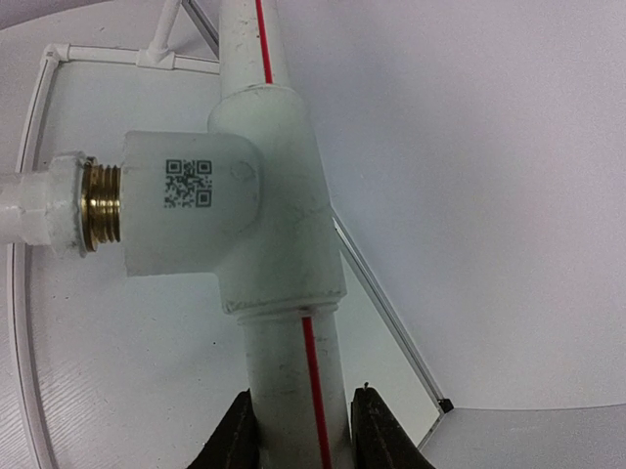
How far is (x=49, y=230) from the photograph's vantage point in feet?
0.21

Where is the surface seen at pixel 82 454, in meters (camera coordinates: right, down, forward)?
(-0.282, 0.278, 0.297)

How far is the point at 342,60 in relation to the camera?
47.5 centimetres

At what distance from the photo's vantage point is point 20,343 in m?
0.30

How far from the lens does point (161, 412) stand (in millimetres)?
371

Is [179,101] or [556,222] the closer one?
[556,222]

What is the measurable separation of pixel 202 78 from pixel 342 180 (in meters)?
0.33

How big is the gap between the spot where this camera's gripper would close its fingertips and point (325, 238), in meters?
0.05

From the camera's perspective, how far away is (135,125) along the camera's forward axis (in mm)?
473

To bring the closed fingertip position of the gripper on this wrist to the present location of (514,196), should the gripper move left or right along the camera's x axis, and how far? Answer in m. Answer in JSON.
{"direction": "right", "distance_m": 0.271}

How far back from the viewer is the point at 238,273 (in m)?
0.08

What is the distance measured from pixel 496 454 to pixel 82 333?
0.67 m

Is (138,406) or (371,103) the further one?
(371,103)

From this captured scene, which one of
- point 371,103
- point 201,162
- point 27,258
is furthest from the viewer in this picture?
point 371,103

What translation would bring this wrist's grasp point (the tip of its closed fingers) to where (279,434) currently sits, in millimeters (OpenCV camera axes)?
(-9, -4, -24)

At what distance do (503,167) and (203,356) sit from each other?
1.537ft

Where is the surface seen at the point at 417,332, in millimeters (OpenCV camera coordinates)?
(219, 192, 621)

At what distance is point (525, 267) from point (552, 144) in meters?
0.18

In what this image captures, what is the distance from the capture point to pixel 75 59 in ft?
1.44

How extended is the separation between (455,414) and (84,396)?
0.68m

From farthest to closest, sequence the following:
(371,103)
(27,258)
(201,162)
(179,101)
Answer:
1. (179,101)
2. (371,103)
3. (27,258)
4. (201,162)

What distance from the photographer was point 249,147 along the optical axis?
81 millimetres

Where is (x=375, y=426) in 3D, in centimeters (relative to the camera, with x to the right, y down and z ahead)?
(1.7, 4.6, 7.1)

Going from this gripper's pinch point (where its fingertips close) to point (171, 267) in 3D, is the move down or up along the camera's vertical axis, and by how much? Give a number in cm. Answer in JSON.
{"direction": "up", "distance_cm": 4.4}

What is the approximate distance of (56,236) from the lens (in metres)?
0.06

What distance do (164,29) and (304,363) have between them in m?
0.61

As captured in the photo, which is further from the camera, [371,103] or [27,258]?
[371,103]
